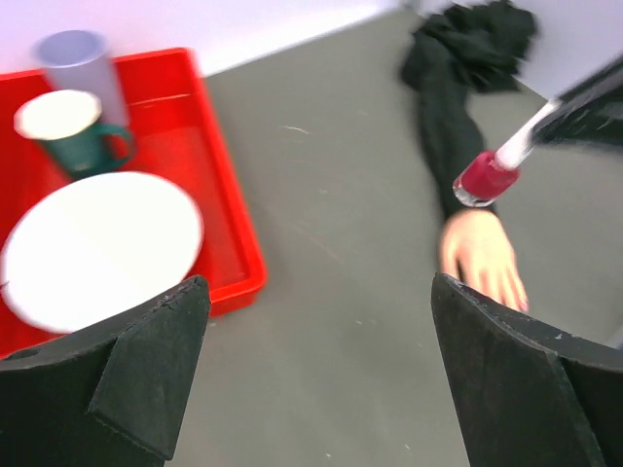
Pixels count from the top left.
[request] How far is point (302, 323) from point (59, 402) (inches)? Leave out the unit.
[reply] 15.1
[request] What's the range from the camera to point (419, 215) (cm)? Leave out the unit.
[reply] 53.4
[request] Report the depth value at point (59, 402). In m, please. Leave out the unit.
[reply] 0.066
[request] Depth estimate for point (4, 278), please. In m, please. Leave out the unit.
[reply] 0.398
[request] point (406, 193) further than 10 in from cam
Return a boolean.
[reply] True
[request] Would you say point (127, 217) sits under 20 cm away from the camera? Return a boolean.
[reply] False
